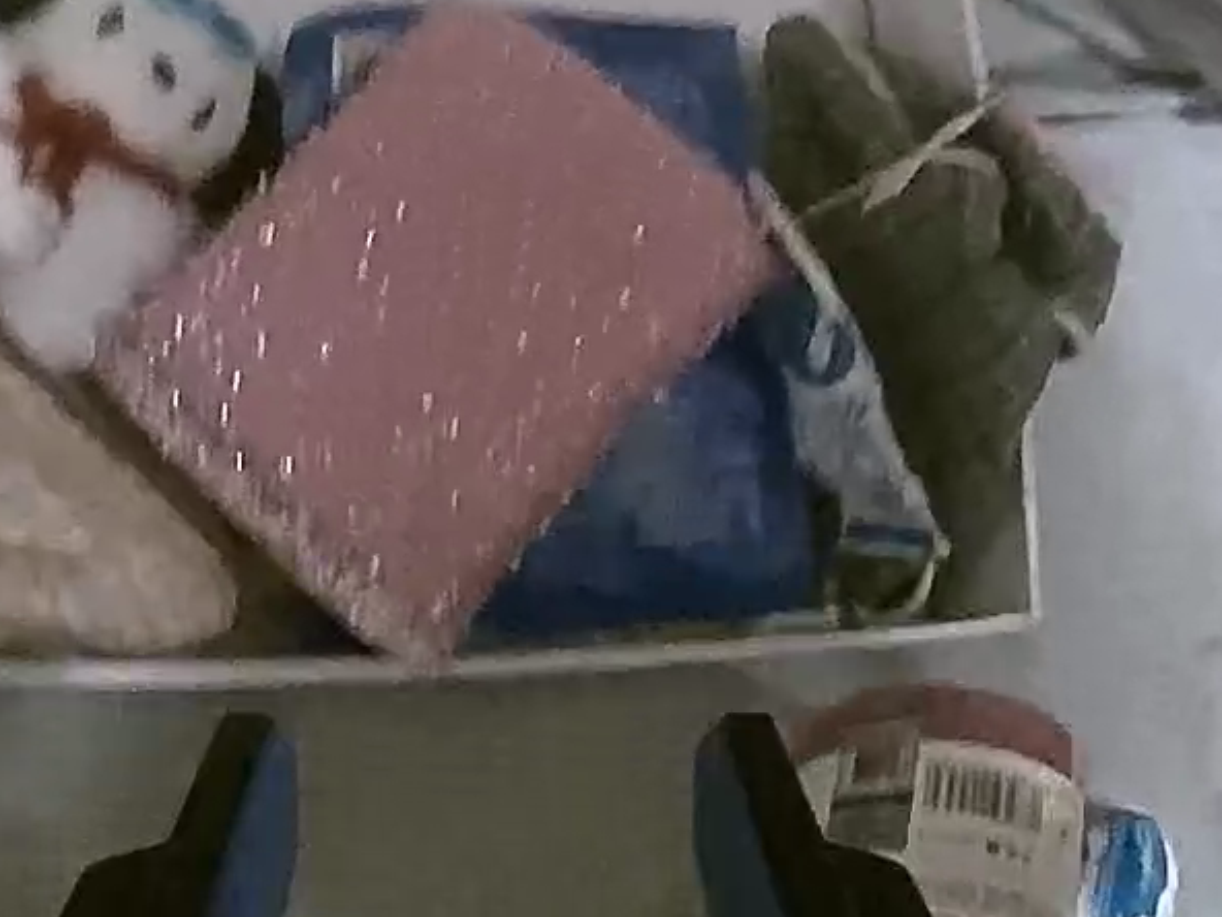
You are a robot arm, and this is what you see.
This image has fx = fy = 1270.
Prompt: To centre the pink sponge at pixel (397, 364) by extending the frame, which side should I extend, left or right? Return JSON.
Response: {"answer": "left"}

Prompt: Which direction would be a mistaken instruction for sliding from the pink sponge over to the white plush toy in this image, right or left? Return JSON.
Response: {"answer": "right"}

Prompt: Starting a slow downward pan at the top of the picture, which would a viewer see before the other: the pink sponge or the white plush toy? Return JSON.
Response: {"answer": "the white plush toy"}

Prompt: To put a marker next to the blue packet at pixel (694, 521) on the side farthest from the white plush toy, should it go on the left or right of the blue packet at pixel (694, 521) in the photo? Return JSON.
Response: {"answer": "right"}

